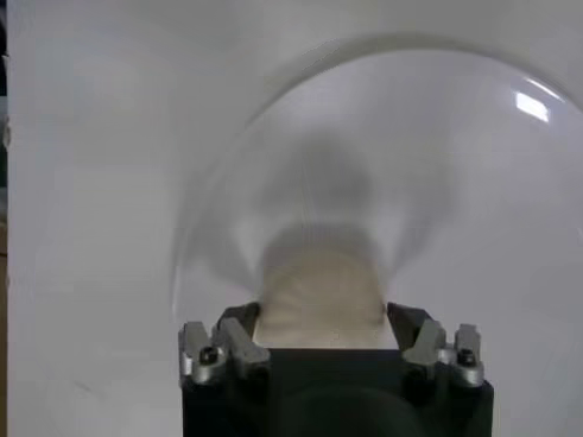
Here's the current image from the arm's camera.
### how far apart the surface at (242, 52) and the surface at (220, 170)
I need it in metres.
0.086

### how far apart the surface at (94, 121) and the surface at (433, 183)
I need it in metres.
0.224

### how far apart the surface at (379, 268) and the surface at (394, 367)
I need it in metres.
0.109

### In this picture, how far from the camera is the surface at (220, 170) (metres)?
0.230

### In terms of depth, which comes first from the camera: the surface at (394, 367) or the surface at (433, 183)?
surface at (394, 367)

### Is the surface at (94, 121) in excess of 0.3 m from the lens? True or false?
false

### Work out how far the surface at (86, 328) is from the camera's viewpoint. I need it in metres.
0.251

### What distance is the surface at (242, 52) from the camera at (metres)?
0.257

